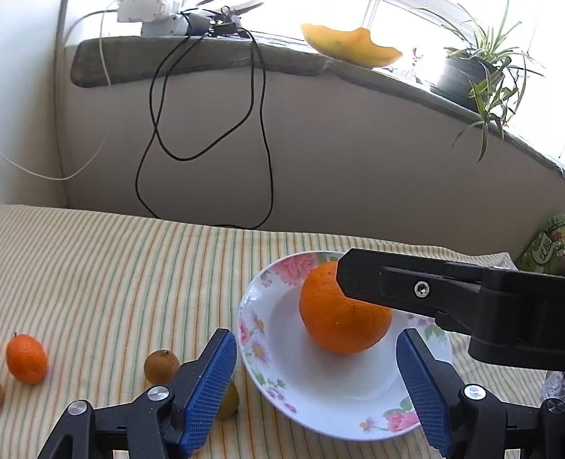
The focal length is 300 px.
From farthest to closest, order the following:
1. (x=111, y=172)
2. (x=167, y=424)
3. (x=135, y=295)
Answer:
1. (x=111, y=172)
2. (x=135, y=295)
3. (x=167, y=424)

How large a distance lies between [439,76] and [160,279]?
627 mm

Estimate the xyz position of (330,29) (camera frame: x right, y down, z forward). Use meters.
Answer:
(0.062, -0.309, 0.378)

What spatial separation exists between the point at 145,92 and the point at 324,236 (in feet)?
1.16

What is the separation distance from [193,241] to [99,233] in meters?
0.11

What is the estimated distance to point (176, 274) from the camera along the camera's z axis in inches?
10.45

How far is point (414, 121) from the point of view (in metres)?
0.46

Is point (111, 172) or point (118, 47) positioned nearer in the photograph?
point (118, 47)

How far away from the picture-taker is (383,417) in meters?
0.16

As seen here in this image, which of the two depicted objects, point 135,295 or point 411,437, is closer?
point 411,437

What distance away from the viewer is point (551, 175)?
513 millimetres

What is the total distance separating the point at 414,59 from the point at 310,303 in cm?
116.0

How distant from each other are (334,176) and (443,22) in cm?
42.5

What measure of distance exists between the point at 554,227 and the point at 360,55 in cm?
70.6

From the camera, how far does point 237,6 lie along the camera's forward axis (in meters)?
0.58

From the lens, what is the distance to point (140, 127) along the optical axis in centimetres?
43.2

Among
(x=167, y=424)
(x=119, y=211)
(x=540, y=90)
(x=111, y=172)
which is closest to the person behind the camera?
(x=167, y=424)

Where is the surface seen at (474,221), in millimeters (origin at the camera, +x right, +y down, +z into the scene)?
(448, -28, 595)

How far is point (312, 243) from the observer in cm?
33.7

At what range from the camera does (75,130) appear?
0.41 m

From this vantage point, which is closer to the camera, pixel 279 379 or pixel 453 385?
pixel 453 385

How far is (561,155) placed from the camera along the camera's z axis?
1265 mm

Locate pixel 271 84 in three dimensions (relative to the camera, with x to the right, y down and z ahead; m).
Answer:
(-0.022, -0.220, 0.416)
